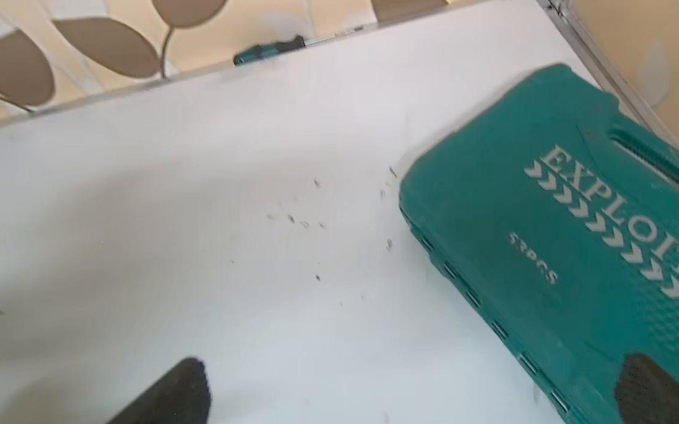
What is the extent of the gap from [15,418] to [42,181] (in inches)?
8.82

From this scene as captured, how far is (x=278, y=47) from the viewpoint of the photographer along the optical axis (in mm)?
513

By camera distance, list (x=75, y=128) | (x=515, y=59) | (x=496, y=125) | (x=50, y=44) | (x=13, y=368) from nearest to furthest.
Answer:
(x=496, y=125) < (x=13, y=368) < (x=515, y=59) < (x=50, y=44) < (x=75, y=128)

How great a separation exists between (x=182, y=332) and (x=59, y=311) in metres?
0.12

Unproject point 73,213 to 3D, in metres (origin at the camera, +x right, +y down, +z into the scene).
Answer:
(-0.256, -0.004, 0.455)

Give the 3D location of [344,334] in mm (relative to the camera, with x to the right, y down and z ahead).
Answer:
(7, 85, 330)

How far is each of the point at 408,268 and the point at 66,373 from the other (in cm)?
27.4

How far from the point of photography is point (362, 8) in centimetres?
50.3

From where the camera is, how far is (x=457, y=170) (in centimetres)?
30.5

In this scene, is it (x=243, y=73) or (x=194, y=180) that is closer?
(x=194, y=180)

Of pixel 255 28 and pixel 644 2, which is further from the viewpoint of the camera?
pixel 255 28

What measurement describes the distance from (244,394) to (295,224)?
12.8 centimetres

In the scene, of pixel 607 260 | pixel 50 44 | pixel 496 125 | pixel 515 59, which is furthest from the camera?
pixel 50 44

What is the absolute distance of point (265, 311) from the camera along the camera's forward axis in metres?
0.35

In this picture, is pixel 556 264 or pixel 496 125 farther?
pixel 496 125

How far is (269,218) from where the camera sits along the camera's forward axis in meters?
0.40

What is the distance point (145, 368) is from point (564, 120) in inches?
14.66

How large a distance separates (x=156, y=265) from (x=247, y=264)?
85 millimetres

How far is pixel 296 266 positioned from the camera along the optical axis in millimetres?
366

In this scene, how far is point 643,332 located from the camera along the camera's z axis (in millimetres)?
228

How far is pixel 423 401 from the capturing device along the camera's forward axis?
0.968 feet

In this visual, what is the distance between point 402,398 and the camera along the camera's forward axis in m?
0.30

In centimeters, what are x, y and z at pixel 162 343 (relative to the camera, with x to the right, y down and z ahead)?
(-13.4, 9.2, 36.4)
